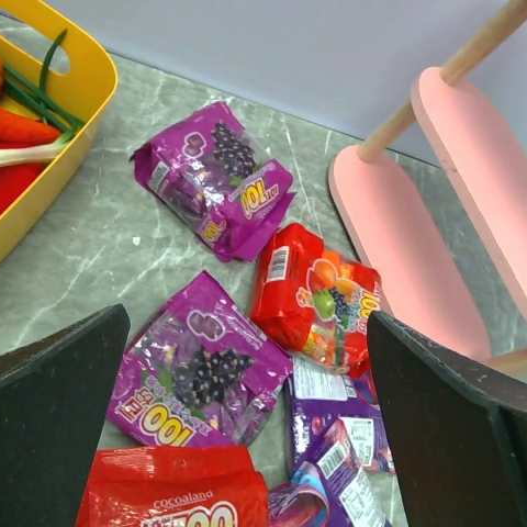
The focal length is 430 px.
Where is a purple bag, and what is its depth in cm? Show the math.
Location: (209, 170)
Edges: (167, 128), (272, 233)
Size in the image = √((272 - 167)² + (233 - 128)²) = 148 px
Physical size ≈ 16.5 cm
Depth = focal length × physical size / size in the image = 430 × 16.5 / 148 = 47.9 cm
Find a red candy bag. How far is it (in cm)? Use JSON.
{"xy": [315, 296], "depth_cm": 47.5}
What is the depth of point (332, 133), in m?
0.714
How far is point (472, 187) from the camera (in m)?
0.462
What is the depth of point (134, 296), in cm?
43.8
